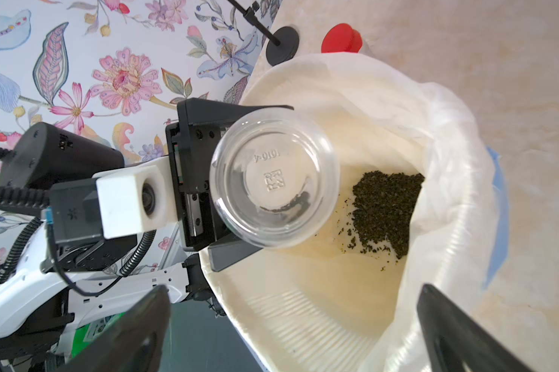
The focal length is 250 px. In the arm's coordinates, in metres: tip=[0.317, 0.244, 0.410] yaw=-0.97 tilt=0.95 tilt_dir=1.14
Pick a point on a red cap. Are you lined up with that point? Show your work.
Red cap: at (343, 40)
Where the gripper would land if lowered vertically: (438, 261)
Gap right in the image ≈ -0.080 m
Gap up in the image ≈ 0.336 m
Image right, in the arm's axes = (cos(yaw), sin(yaw)) = (cos(-0.97), sin(-0.97)) = (0.565, -0.825)
Image up, in the arm's axes = (-sin(yaw), cos(yaw)) = (0.825, 0.565)
Move = gap right · image right + gap up · image up = -0.080 · (0.565, -0.825) + 0.336 · (0.825, 0.565) = (0.232, 0.256) m
New position = tip + move = (0.317, 0.244) + (0.232, 0.256) = (0.549, 0.500) m
Distance to move = √(0.232² + 0.256²) = 0.345 m
Lined up (within 0.02 m)? 0.345 ≥ 0.02, so no
